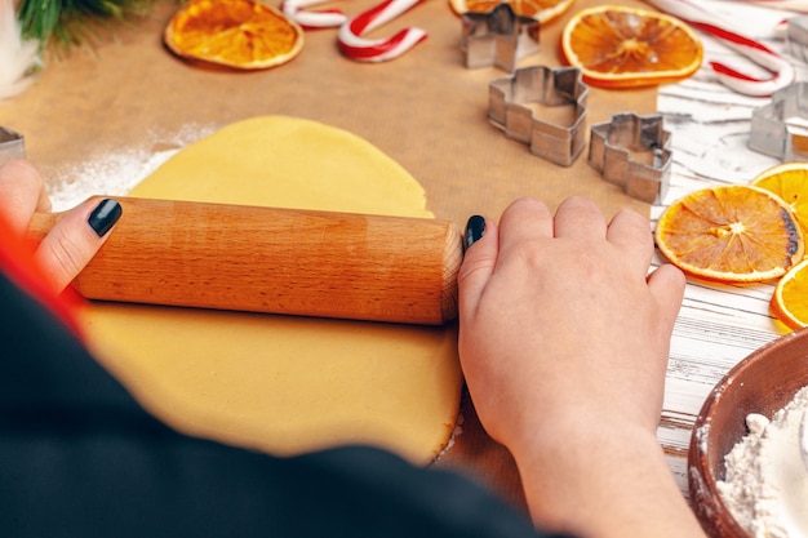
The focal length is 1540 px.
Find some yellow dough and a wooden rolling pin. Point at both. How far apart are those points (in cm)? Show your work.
Yellow dough: pixel (285, 351), depth ≈ 69.7 cm
Wooden rolling pin: pixel (274, 259), depth ≈ 69.7 cm
Gap in the image plane ≈ 4.2 cm
Depth gap = 69.7 − 69.7 = 0.0 cm
Distance = √(gap in the image plane² + depth gap²) = √(4.2² + 0.0²) = 4.2 cm
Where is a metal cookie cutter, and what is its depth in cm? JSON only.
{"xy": [528, 115], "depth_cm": 83.7}
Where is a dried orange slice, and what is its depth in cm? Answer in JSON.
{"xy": [731, 235], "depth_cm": 75.7}
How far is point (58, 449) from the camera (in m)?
0.448
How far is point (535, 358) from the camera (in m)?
0.612
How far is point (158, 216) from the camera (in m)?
0.712
